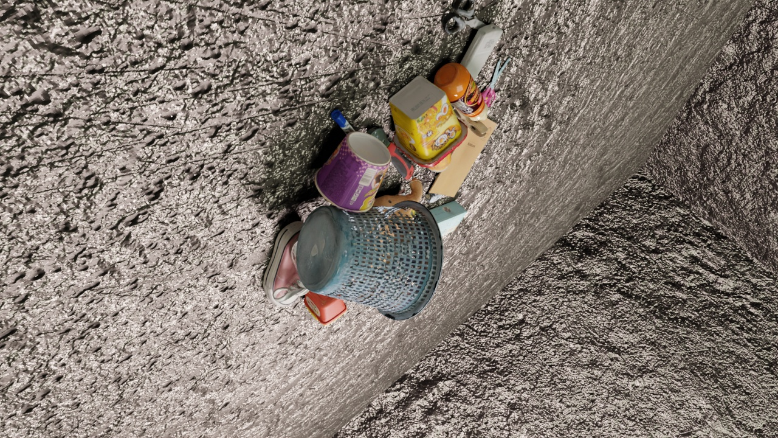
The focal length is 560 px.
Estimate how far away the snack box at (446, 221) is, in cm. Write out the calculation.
Endpoints: (437, 223), (466, 210)
Physical size: about 8.7 cm
Apparent size = sqrt((466 - 437)^2 + (223 - 210)^2) = 32 px
Distance = focal length * physical size / apparent size = 560 * 8.7 / 32 = 152.2 cm
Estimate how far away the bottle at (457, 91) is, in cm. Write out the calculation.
Endpoints: (442, 66), (485, 117)
Physical size: about 12.2 cm
Apparent size = sqrt((485 - 442)^2 + (117 - 66)^2) = 67 px
Distance = focal length * physical size / apparent size = 560 * 12.2 / 67 = 102.0 cm
